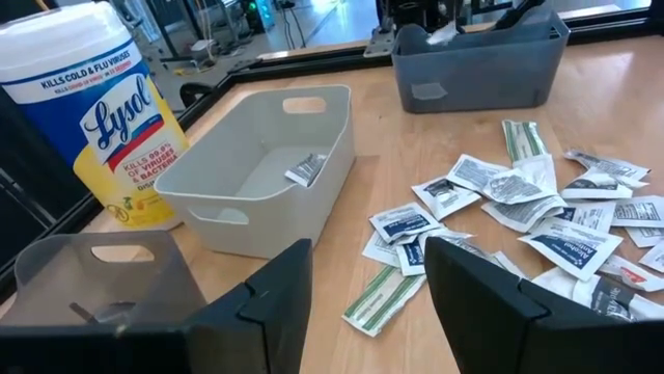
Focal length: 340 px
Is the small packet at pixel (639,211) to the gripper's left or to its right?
Measured against the claw, the small packet at pixel (639,211) lies right.
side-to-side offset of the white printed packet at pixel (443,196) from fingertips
Laterally, the white printed packet at pixel (443,196) lies away from the gripper tips by 9.0 centimeters right.
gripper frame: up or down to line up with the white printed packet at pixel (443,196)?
To aim directly at the white printed packet at pixel (443,196), the end effector must shift, in its own frame, down.
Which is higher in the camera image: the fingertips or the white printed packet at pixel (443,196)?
In the camera image, the white printed packet at pixel (443,196) appears higher than the fingertips.
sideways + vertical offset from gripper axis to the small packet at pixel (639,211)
The sideways and vertical offset from the gripper's axis to the small packet at pixel (639,211) is 22.1 centimeters right and 4.6 centimeters down.
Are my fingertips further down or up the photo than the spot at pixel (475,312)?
In the photo, the fingertips appear further up.
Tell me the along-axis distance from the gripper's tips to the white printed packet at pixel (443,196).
Depth-wise, along the approach, the white printed packet at pixel (443,196) lies in front of the fingers by 19.3 centimeters.
